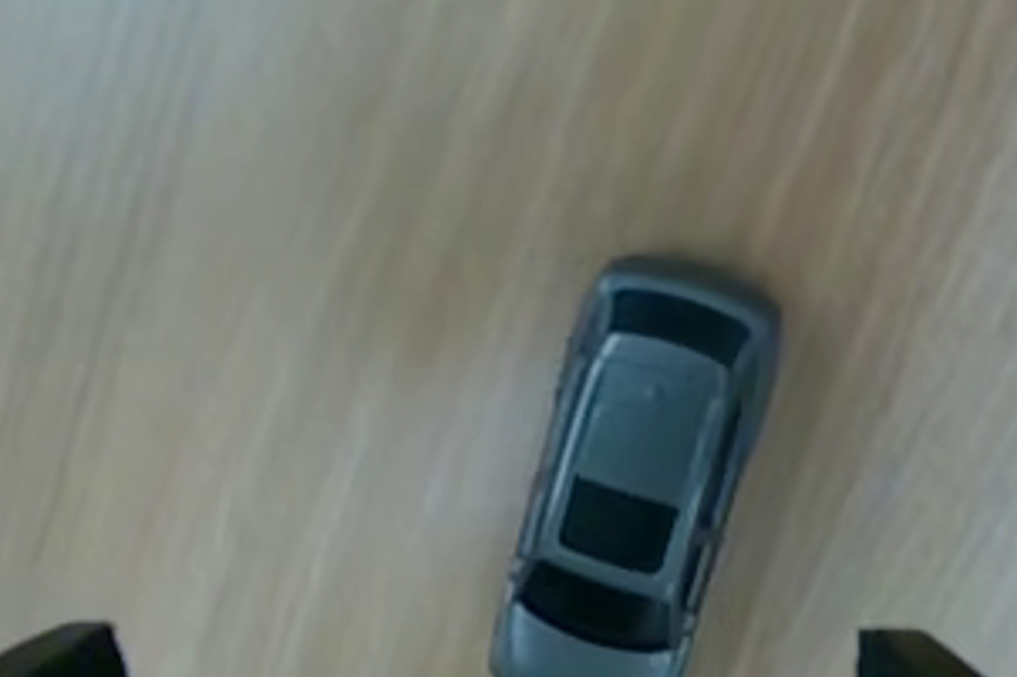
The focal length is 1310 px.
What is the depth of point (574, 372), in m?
0.167
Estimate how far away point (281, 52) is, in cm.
17.6
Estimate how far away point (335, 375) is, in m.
0.187
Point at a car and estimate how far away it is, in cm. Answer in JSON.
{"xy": [638, 496], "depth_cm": 16.5}
